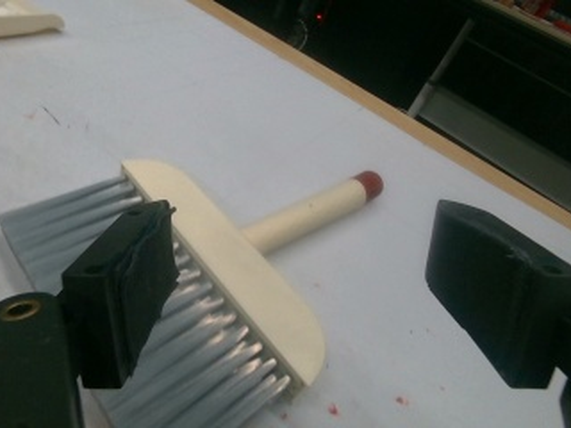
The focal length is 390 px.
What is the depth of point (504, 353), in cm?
7.4
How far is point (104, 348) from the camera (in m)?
0.068
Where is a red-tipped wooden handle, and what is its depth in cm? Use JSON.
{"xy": [313, 214], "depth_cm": 25.1}
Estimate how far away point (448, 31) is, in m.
1.458
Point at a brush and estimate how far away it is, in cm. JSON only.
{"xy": [227, 268], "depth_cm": 19.5}
